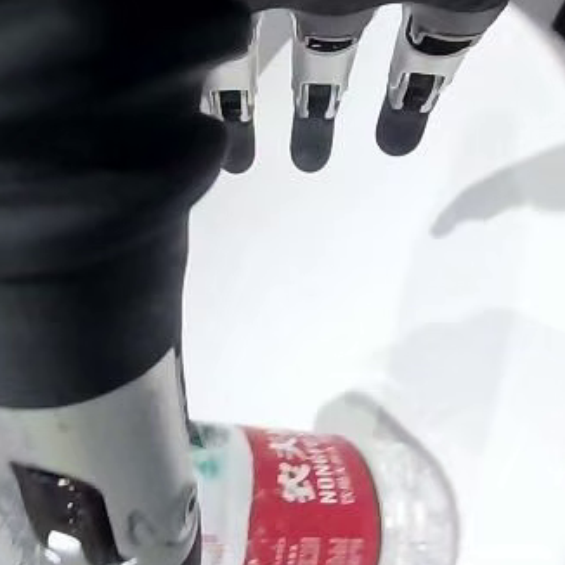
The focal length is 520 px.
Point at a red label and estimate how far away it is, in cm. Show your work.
Pixel: (314, 534)
Endpoints: (249, 521), (378, 534)
Apparent size = sqrt((378 - 249)^2 + (534 - 521)^2) = 130 px
Physical size: about 4.1 cm
Depth = focal length * physical size / apparent size = 520 * 4.1 / 130 = 16.4 cm
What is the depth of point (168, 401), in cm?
7.2
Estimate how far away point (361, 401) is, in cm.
21.3
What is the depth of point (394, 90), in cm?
14.5
